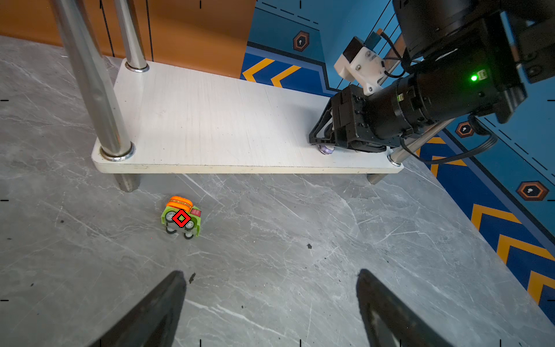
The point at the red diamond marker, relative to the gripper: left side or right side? left
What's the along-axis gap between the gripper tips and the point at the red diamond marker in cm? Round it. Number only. 12
